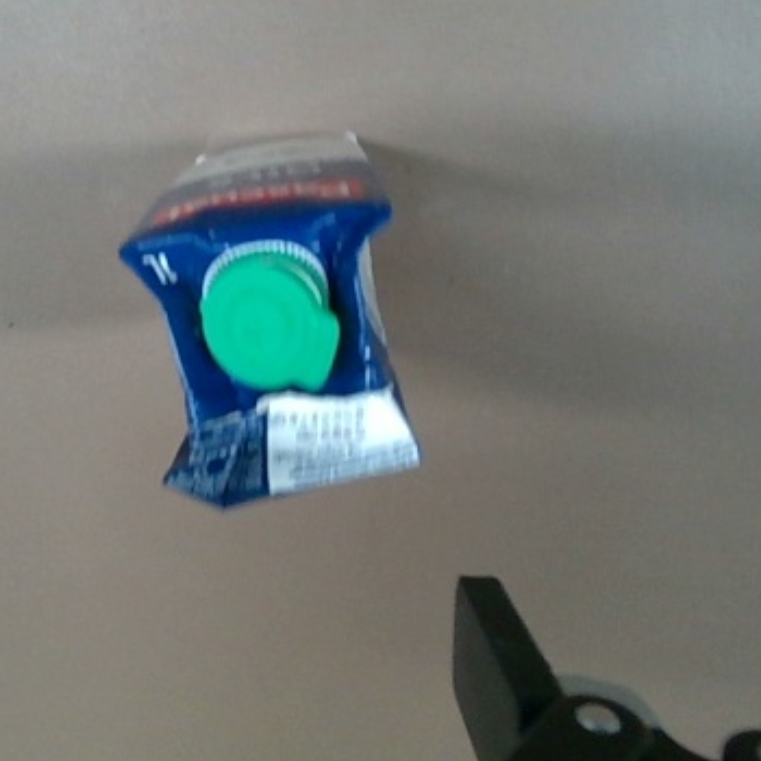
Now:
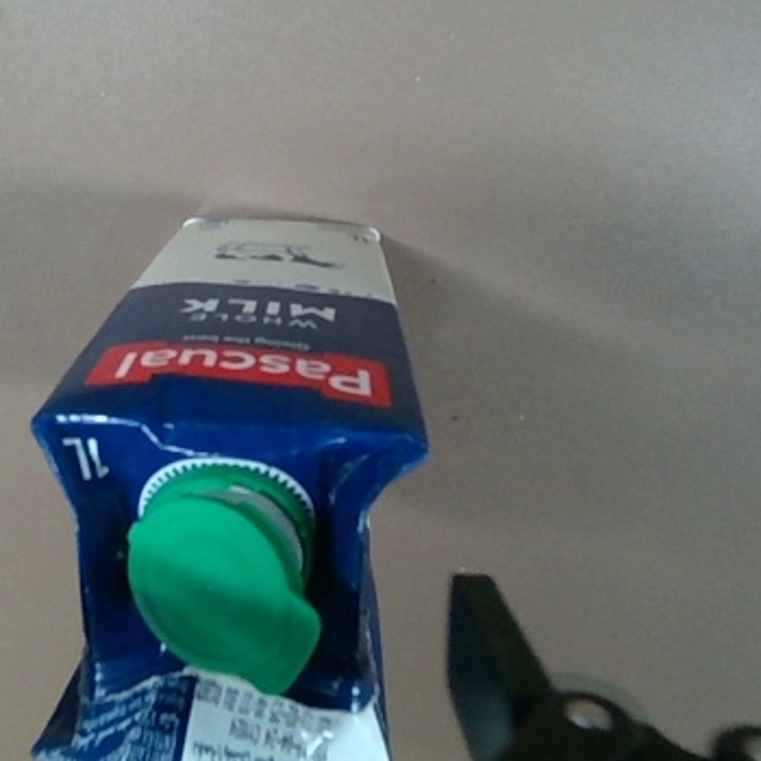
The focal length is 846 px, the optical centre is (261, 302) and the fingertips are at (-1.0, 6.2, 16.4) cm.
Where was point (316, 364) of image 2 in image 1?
[308, 185]
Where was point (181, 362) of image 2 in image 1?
[213, 203]
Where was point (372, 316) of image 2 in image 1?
[350, 166]
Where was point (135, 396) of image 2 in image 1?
[186, 224]
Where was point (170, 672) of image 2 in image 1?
[248, 411]
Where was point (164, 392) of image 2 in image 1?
[205, 218]
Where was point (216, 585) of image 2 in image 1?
[265, 323]
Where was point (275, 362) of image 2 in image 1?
[278, 192]
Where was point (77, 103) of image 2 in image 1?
[89, 82]
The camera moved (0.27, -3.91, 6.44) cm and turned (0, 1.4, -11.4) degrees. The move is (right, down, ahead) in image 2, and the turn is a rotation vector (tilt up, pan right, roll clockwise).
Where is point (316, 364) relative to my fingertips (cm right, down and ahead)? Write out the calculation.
Same point in image 1: (308, 185)
Lens distortion: small
Corrected for the turn = (308, 185) rotated by (0, -1.4, 11.4) degrees = (310, 195)
Shift in y = 195 - 364 = -169 px
Pixels from centre = 195 - 302 = -107 px
Depth = (focal length * move down - pixels from centre * move ahead) / shift = (846 * (-3.91) - (-107) * 6.44) / (-169) = (-3307.86 - (-689.08)) / (-169) = -2618.78 / (-169) = 15.5 cm
Right of the camera = (x - centre x) * depth / focal length = (316 - 261) * 15.5 / 846 = 1.0 cm
Down from the camera = (y - centre y) * depth / focal length = (364 - 302) * 15.5 / 846 = 1.1 cm
Offset = (right, down, depth) - fingertips = (1.0, 1.1, 15.5) - (-1.0, 6.2, 16.4) = (2.0, -5.1, -0.9) cm
Between the fingers? no
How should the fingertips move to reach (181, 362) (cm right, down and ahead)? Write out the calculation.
Same point in image 1: (213, 203)
Lens distortion: small
Corrected for the turn = (213, 203) rotated by (0, -1.4, 11.4) degrees = (213, 193)
Shift in y = 193 - 362 = -169 px
Pixels from centre = 193 - 302 = -109 px
Depth = (focal length * move down - pixels from centre * move ahead) / shift = (846 * (-3.91) - (-109) * 6.44) / (-169) = (-3307.86 - (-701.96)) / (-169) = -2605.9 / (-169) = 15.4 cm
Right of the camera = (x - centre x) * depth / focal length = (181 - 261) * 15.4 / 846 = -1.5 cm
Down from the camera = (y - centre y) * depth / focal length = (362 - 302) * 15.4 / 846 = 1.1 cm
Offset = (right, down, depth) - fingertips = (-1.5, 1.1, 15.4) - (-1.0, 6.2, 16.4) = (-0.5, -5.1, -1.0) cm
Between the fingers? no
